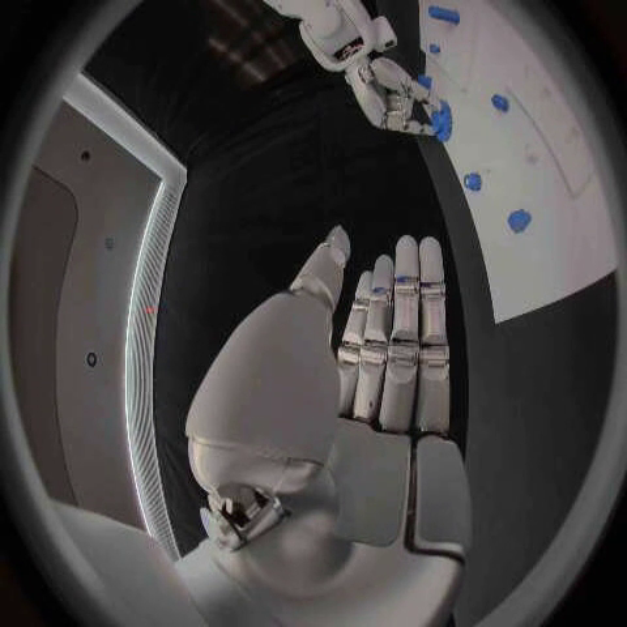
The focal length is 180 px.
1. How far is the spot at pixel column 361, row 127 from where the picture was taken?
77.1 centimeters
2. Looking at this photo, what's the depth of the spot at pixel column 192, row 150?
122.1 centimeters
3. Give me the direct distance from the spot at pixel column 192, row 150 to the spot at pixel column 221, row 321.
157.6 centimeters
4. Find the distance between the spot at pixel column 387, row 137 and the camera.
70.3 centimeters
